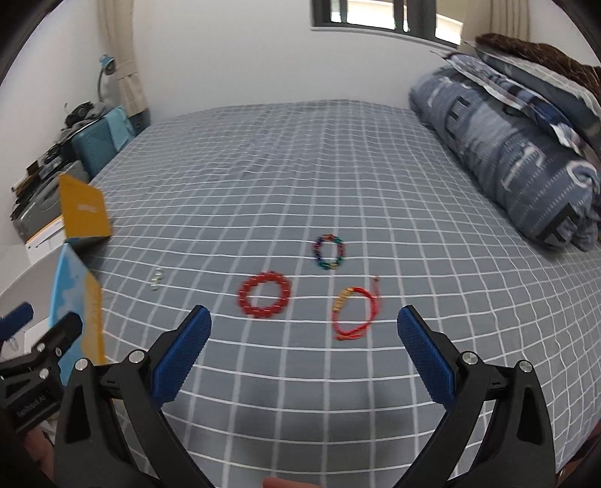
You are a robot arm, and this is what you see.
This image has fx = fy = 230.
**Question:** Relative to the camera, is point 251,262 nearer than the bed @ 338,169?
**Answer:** Yep.

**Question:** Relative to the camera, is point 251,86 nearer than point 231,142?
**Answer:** Nope.

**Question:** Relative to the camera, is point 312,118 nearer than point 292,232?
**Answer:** Nope.

